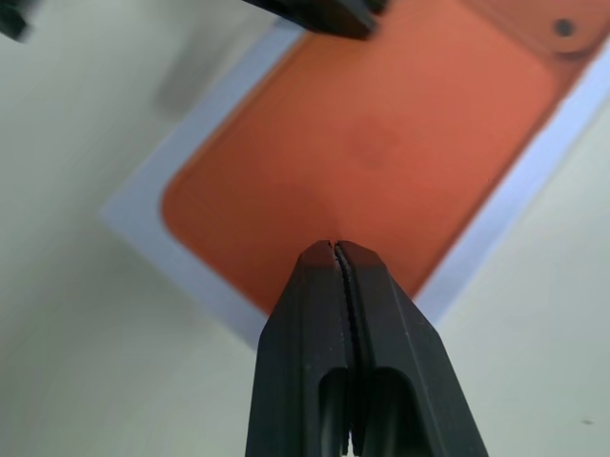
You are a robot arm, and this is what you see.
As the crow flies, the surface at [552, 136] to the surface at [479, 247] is 4.2 centimeters.
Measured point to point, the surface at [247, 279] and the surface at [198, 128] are 4.6 centimeters apart.
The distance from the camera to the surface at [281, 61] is 11.7 centimeters.
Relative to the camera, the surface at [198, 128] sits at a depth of 10.8 centimeters.
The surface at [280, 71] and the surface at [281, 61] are 0.4 centimeters apart.
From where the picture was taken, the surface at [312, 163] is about 10.9 centimeters away.
